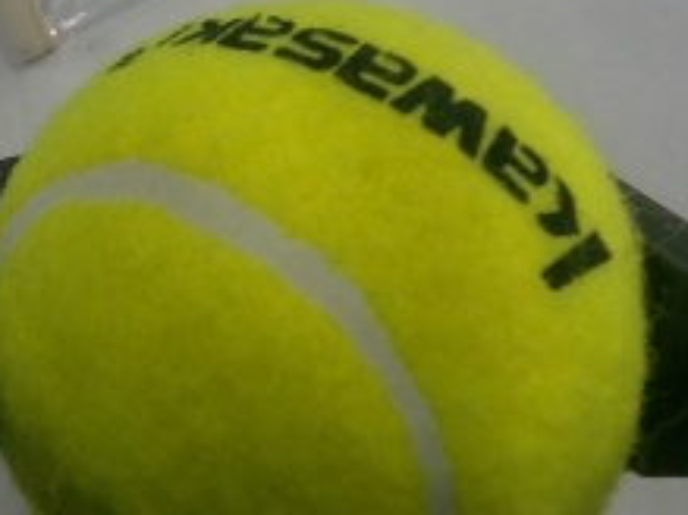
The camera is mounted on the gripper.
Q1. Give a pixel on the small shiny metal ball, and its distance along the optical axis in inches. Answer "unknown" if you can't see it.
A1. unknown

Q2. does the camera sit more than 10 inches from point <61, 54>
A2. no

Q3. Guess how far point <419, 438> is from the lens. A rough figure will do.
A3. approximately 2 inches

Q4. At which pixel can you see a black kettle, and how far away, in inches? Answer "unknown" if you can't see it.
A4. unknown

Q5. Measure how far the ball seen at <303, 309> and point <1, 331> are from each other. A rough figure will do. Answer "unknown" if you can't see it.
A5. approximately 1 inch

